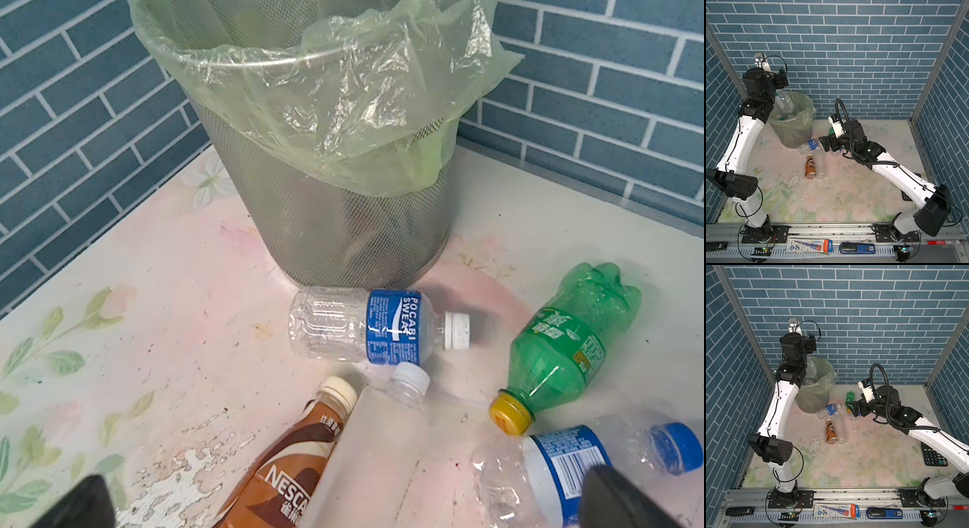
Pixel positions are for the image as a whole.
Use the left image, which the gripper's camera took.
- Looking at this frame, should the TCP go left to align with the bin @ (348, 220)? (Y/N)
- N
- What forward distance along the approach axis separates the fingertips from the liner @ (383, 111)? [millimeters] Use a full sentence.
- The remaining forward travel before the fingers are even with the liner @ (383, 111) is 206 millimeters.
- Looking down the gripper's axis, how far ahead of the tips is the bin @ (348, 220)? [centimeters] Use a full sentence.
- For the fingertips to be even with the bin @ (348, 220), the arm must advance 30.5 centimeters.
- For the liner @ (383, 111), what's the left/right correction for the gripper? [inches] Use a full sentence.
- Measured sideways from the fingers, the position of the liner @ (383, 111) is 1.1 inches right.
